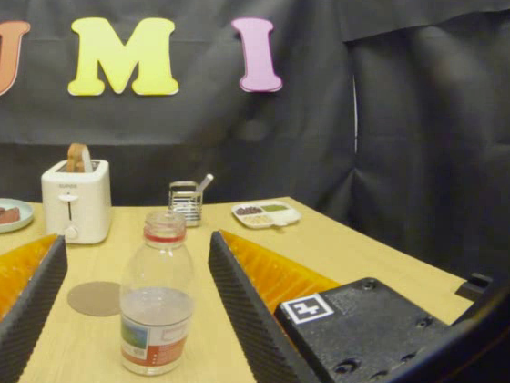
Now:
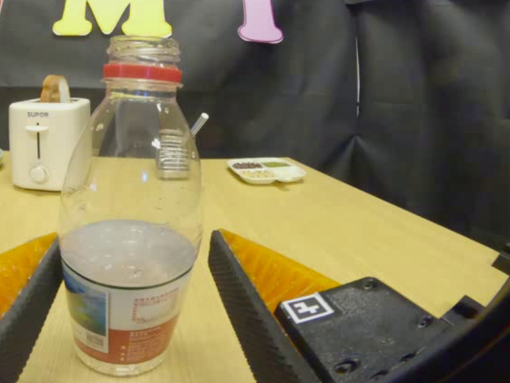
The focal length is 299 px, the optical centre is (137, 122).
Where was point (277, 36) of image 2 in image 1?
[276, 84]
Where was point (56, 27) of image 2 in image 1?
[71, 87]
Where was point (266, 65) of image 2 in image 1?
[266, 111]
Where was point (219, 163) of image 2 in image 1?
[224, 208]
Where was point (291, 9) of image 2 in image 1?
[290, 53]
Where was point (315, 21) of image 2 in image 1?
[313, 63]
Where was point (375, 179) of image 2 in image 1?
[374, 207]
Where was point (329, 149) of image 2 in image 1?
[328, 183]
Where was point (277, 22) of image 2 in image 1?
[276, 70]
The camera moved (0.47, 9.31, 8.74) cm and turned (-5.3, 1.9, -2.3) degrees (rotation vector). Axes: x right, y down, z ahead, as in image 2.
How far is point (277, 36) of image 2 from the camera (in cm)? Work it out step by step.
Same point in image 1: (276, 84)
Lens distortion: too large to triangulate
Estimated depth ~ 84.0 cm
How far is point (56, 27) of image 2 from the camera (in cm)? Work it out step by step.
Same point in image 1: (71, 87)
Lens distortion: too large to triangulate
Estimated depth ~ 80.1 cm
